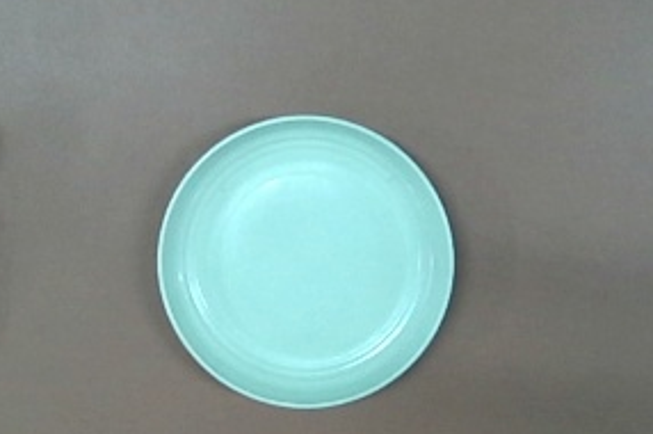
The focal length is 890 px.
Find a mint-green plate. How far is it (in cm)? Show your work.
Position in the image: (304, 236)
Endpoints: (158, 262), (453, 262)
Apparent span = 453 - 158 = 295 px
True span ≈ 19.9 cm
Distance from the camera = focal length × true span / apparent span = 890 × 19.9 / 295 = 60.0 cm
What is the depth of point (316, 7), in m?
0.590
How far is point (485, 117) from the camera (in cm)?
60.0
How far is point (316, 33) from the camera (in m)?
0.593
